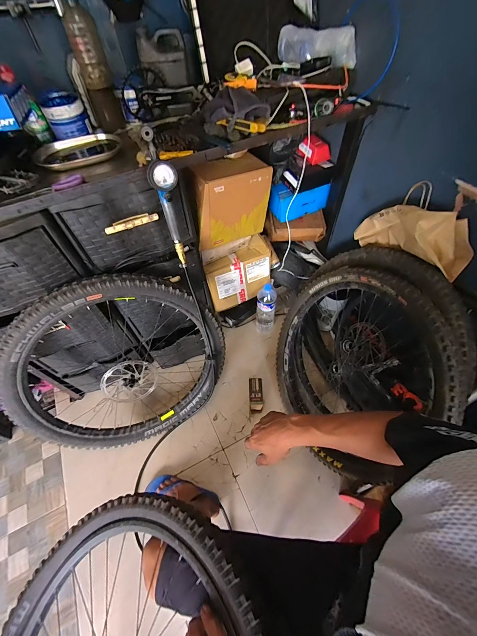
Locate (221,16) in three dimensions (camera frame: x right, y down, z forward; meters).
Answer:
(-0.051, -0.877, 0.777)

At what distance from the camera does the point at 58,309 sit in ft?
2.266

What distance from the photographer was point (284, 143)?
935 mm

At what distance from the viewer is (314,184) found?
40.98 inches

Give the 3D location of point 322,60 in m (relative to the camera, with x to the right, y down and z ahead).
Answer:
(0.228, -0.701, 0.728)

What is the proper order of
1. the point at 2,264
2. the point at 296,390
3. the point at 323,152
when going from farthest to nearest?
the point at 296,390, the point at 323,152, the point at 2,264

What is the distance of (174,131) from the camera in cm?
72.5

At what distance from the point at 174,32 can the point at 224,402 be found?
1.211m

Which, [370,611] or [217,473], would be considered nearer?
[370,611]

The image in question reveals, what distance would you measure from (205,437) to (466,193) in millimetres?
1149

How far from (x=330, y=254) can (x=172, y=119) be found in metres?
0.825

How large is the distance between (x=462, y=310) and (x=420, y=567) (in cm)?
68.5

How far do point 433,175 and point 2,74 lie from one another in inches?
44.22

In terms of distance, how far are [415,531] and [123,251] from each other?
0.822 m

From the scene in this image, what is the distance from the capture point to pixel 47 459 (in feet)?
3.497

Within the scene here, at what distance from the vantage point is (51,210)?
2.059ft

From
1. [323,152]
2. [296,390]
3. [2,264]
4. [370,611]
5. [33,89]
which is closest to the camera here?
[370,611]

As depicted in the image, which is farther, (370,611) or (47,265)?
(47,265)

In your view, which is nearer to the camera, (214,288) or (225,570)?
(225,570)

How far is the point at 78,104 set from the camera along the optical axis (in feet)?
2.282

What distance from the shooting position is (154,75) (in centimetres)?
72.8

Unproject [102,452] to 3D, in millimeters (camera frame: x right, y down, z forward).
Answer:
(-535, 530, 1052)

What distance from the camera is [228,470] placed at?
1021 millimetres
